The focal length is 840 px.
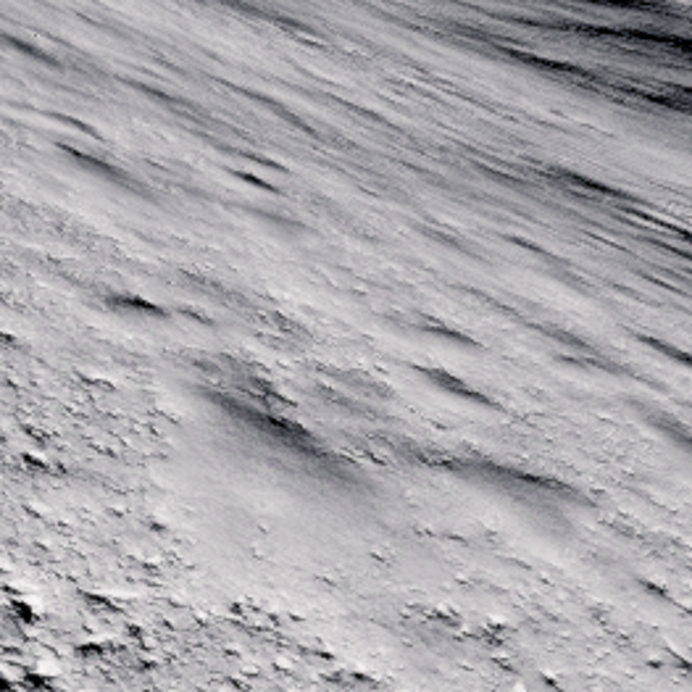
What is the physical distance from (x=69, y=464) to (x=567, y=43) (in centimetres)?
4567

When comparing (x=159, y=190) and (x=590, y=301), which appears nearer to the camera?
(x=159, y=190)

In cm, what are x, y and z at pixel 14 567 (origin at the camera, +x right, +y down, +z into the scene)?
(-124, 83, 317)

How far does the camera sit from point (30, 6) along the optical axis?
13368 millimetres

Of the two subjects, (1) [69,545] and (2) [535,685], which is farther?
(2) [535,685]

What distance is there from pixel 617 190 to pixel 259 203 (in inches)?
489

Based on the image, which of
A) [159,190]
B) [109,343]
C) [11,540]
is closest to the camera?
[11,540]

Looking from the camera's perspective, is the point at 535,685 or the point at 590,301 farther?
the point at 590,301

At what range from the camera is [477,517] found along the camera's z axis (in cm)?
476

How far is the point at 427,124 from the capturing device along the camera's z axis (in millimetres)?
18467

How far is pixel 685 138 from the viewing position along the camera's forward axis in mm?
29859

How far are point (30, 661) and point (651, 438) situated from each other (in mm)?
5398

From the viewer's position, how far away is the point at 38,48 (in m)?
11.1

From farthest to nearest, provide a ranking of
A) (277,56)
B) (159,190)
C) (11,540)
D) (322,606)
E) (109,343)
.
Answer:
(277,56) → (159,190) → (109,343) → (322,606) → (11,540)

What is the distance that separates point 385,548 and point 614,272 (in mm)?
8869

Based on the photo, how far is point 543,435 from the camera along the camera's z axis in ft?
20.0

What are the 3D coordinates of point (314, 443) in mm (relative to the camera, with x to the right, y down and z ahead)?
(-181, 558, 4823)

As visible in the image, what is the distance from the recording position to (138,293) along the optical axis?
570 cm

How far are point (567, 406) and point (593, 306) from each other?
3568 millimetres

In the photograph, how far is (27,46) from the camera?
432 inches

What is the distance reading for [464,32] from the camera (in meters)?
38.6

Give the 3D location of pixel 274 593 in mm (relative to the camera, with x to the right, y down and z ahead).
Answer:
(-303, 1056, 3589)

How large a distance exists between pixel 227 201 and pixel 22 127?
197 centimetres
